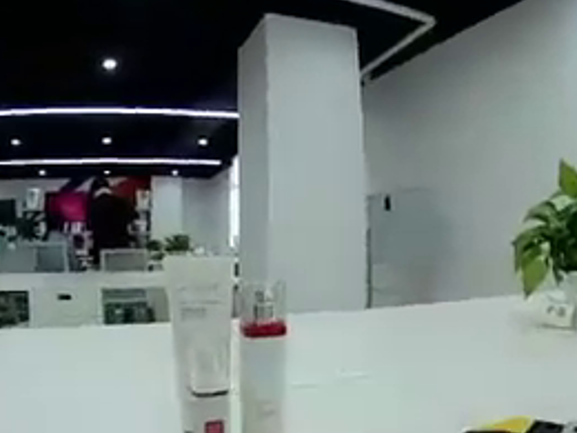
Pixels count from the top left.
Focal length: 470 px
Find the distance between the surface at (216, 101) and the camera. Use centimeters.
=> Close to 492.2 centimeters.
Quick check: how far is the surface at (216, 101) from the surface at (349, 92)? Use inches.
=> Approximately 86.3 inches.
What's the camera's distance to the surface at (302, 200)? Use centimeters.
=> Around 295.3 centimeters.
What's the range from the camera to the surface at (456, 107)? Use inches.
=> About 125.0 inches from the camera.
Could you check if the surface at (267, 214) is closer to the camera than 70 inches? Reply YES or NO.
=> NO
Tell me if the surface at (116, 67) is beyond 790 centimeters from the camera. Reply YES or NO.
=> NO
